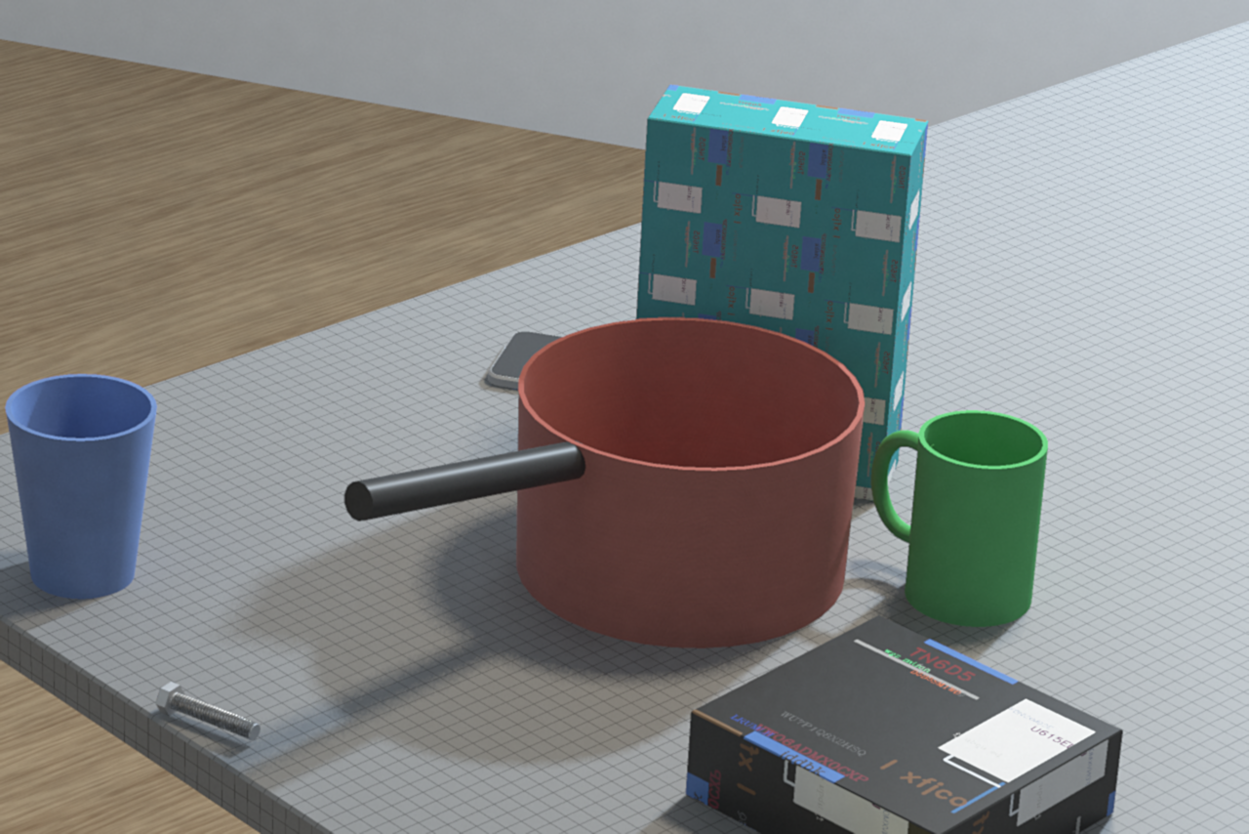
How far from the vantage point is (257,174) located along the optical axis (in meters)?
4.913

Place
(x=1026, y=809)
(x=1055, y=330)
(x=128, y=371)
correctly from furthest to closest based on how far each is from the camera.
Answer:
(x=128, y=371) → (x=1055, y=330) → (x=1026, y=809)

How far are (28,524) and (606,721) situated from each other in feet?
1.166

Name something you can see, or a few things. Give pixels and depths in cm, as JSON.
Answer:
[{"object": "cup", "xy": [81, 479], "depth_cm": 235.6}, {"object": "mug", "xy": [969, 515], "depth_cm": 239.2}]

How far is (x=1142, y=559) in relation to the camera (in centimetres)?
250.9

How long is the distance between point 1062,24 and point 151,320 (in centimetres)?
110.2

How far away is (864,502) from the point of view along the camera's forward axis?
8.389 feet

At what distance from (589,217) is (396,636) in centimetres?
249.5

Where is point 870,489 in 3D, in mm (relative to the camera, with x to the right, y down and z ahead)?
(150, 44, 2556)

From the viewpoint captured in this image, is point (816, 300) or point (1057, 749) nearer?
point (1057, 749)

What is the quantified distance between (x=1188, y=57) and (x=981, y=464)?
889 mm

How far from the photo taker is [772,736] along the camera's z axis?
2.198 meters

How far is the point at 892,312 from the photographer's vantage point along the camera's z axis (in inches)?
98.49

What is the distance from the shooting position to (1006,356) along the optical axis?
2753 millimetres

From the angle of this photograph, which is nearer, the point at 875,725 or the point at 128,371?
the point at 875,725

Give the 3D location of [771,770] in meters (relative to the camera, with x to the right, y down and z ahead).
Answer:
(0.077, 0.184, 2.189)

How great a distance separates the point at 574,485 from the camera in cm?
236.4

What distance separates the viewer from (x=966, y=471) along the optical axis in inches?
93.74
